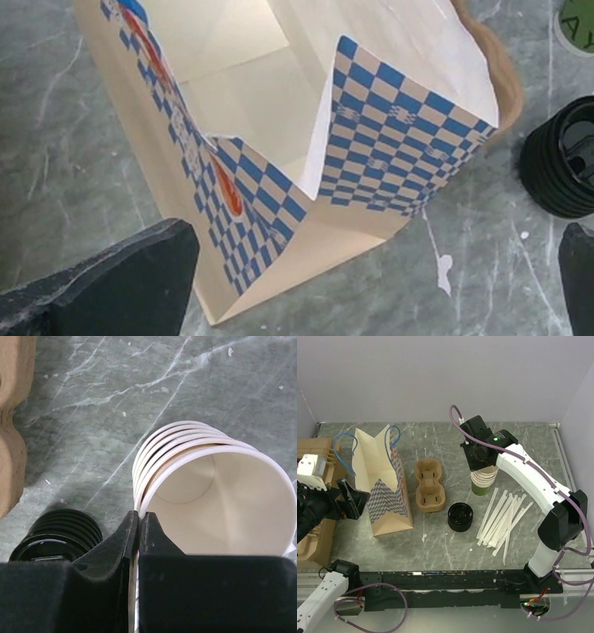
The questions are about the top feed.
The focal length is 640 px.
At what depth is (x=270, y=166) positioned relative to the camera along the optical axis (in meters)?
0.232

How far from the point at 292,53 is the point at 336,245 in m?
0.173

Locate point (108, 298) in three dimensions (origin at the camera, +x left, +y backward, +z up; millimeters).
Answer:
(31, -113, -22)

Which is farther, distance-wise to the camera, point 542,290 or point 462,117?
point 542,290

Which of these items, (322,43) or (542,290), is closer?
(322,43)

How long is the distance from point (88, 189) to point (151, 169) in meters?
0.048

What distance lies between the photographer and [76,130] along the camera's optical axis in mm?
514

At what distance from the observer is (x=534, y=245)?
53.2 cm

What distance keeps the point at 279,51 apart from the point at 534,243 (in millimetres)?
277

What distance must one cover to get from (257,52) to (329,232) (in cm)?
17.4

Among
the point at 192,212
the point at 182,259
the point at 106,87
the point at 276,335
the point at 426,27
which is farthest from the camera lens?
the point at 106,87

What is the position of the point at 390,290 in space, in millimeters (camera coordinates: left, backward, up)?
(-75, -505, -98)

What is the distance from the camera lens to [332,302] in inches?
19.56

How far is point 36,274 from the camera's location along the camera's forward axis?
0.479 m

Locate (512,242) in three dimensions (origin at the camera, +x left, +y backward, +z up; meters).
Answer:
(-0.187, -0.531, -0.065)

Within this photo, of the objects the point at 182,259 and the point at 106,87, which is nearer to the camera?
the point at 182,259

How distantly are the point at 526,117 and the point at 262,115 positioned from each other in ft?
0.799

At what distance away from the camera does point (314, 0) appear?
42.8 cm

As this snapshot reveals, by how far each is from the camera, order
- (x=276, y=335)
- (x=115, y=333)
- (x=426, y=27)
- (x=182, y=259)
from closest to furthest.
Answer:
(x=115, y=333) < (x=182, y=259) < (x=426, y=27) < (x=276, y=335)

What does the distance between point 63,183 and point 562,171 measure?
0.377 meters

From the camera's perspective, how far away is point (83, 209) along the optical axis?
1.629ft

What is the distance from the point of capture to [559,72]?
591mm

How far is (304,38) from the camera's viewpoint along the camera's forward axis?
19.73 inches
